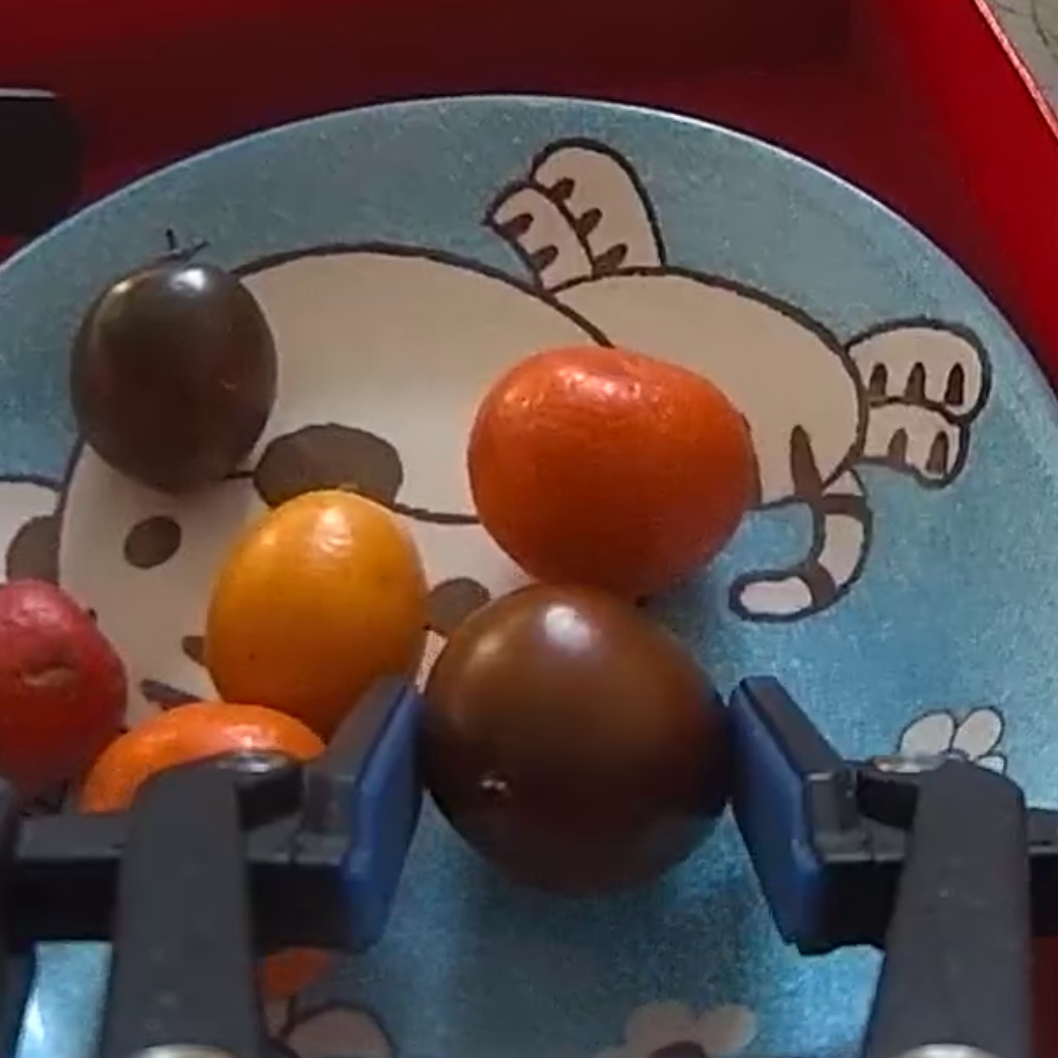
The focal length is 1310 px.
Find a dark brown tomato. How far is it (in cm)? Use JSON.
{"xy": [577, 738], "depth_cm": 11.9}
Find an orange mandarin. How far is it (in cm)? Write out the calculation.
Pixel: (610, 465)
Opposite edges: (468, 436), (754, 506)
Apparent span = √((754 - 468)² + (506 - 436)²) = 294 px
Real span ≈ 4.2 cm
Distance from the camera = focal length × real span / apparent span = 1310 × 4.2 / 294 = 18.7 cm
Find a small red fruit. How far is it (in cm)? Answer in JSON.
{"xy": [13, 687], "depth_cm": 16.9}
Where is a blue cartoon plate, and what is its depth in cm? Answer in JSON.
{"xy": [1002, 575], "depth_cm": 17.2}
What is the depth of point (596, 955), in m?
0.159
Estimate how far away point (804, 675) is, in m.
0.185
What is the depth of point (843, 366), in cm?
21.1
